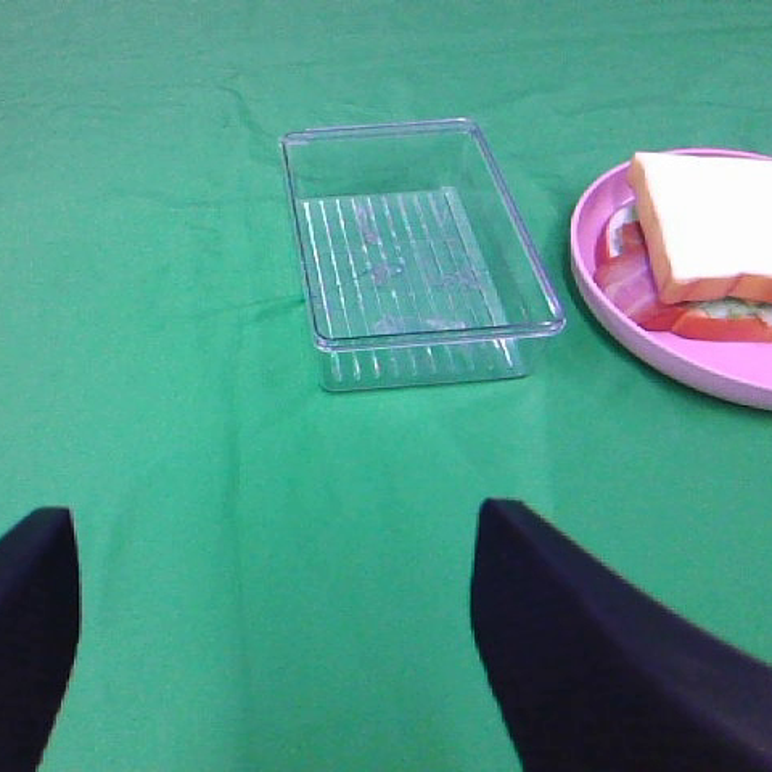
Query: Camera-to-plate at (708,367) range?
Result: 420 millimeters
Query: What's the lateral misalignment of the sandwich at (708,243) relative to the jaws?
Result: Right by 247 millimeters
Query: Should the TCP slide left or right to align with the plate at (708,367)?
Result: Right
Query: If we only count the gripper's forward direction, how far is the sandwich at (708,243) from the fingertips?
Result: 332 millimeters
